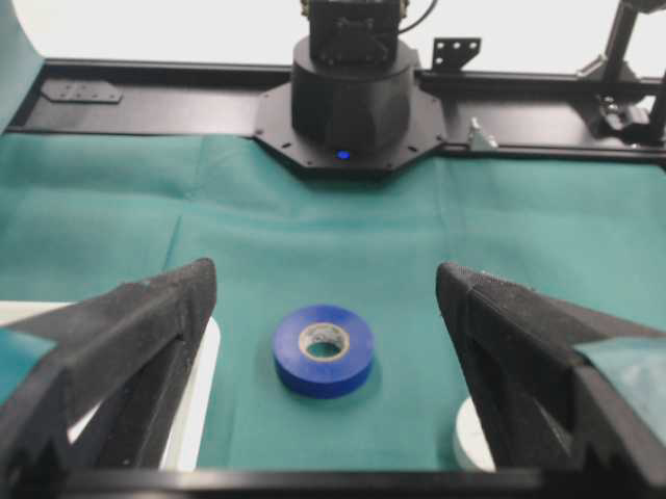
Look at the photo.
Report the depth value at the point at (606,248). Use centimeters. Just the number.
59.8

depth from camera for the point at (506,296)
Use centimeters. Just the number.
12.8

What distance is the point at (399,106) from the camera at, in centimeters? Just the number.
68.0

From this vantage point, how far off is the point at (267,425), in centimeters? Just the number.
45.3

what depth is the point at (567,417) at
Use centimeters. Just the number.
9.6

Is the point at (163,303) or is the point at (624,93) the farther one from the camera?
point at (624,93)

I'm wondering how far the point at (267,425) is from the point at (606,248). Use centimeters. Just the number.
34.9

